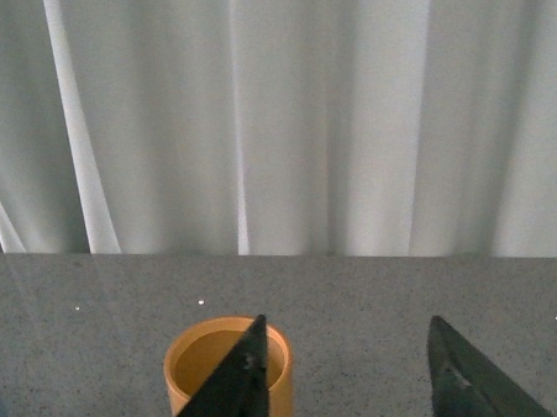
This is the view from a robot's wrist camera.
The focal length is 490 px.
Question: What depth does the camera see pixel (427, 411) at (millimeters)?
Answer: about 420 mm

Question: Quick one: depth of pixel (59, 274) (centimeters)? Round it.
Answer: about 63 cm

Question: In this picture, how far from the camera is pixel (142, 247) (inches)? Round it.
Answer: about 26 in

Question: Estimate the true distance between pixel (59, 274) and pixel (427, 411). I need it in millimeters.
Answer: about 466 mm

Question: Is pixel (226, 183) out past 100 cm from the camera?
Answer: no

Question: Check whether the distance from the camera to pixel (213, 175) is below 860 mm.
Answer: yes

